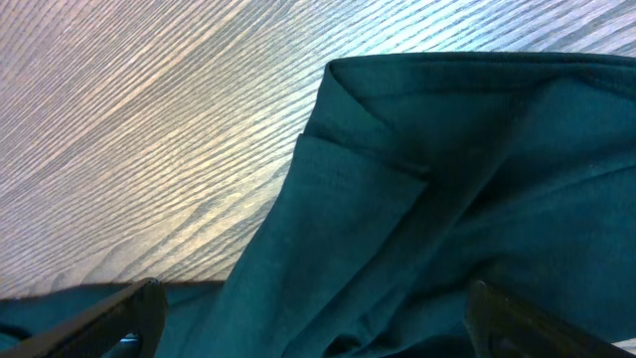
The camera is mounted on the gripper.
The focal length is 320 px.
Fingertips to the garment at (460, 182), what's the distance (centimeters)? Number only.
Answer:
10.9
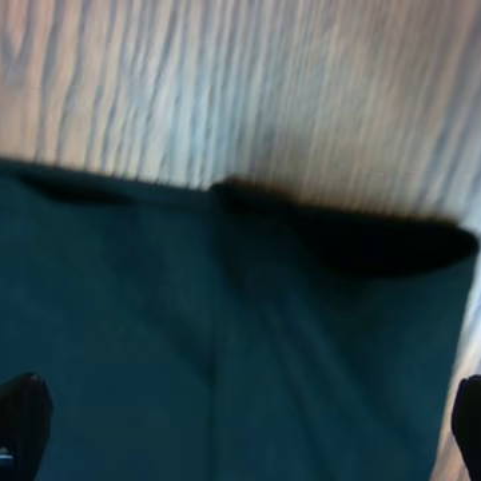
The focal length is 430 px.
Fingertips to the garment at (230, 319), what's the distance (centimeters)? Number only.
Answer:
9.6
